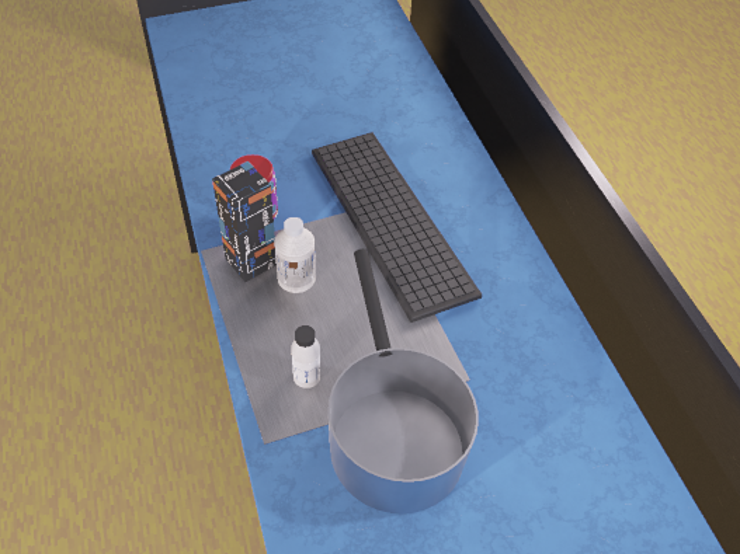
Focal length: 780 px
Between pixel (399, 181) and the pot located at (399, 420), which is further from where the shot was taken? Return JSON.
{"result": "pixel (399, 181)"}
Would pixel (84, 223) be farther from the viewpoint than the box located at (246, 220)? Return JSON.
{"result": true}
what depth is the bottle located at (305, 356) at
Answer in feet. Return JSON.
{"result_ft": 3.7}
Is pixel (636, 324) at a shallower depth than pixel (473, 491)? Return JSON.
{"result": false}
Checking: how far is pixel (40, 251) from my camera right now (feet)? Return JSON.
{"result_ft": 8.0}
